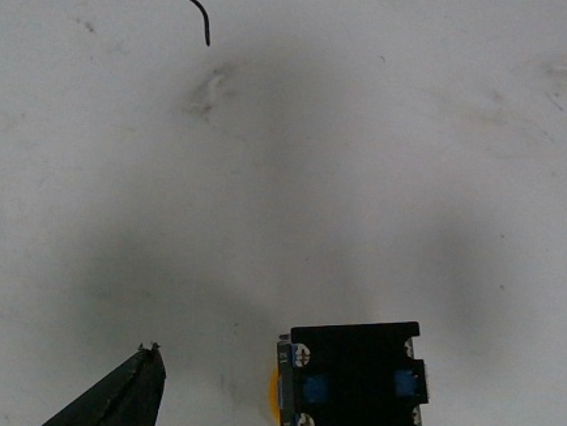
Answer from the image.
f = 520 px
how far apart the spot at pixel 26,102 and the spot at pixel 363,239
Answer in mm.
149 millimetres.
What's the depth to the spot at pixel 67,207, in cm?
20.7 centimetres.
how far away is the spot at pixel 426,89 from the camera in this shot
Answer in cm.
24.0 centimetres.
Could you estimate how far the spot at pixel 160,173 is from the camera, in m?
0.215 metres.
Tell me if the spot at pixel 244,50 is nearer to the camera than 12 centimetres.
No.
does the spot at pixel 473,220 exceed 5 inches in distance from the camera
Yes.
